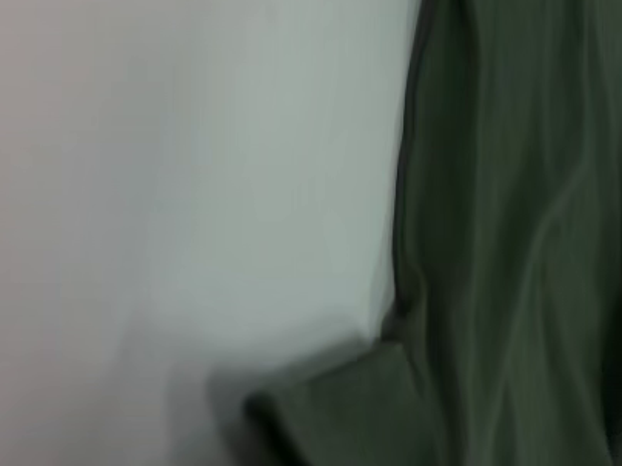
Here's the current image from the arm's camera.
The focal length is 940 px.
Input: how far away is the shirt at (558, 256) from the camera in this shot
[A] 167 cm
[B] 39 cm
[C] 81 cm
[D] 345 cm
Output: B
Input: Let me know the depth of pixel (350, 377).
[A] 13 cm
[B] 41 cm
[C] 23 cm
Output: C
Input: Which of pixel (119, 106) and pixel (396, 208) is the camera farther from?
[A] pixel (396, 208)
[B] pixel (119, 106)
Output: A
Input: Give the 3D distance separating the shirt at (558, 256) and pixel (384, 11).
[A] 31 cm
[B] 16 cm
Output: B
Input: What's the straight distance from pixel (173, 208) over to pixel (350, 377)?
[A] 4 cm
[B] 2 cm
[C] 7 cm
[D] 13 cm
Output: C
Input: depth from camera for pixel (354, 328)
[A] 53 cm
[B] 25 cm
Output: B
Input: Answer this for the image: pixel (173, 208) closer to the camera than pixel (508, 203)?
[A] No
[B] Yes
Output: B
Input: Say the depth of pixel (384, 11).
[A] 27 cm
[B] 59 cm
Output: A
